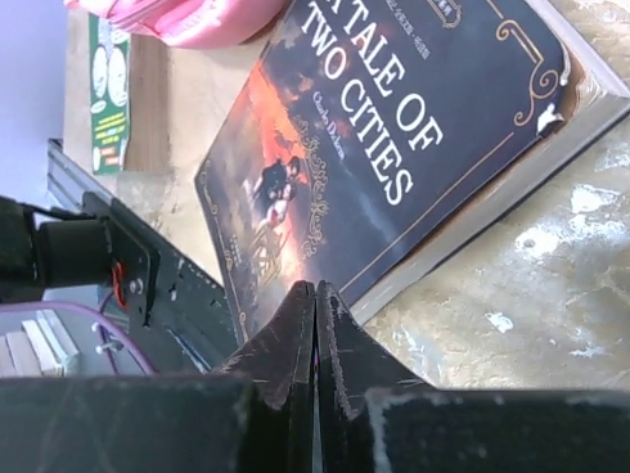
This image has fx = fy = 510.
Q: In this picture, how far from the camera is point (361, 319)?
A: 21.8 cm
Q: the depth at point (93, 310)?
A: 54.6 cm
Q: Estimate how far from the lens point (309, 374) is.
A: 8.3 cm
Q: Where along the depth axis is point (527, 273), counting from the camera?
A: 17.5 cm
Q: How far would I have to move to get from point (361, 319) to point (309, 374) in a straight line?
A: 13.8 cm
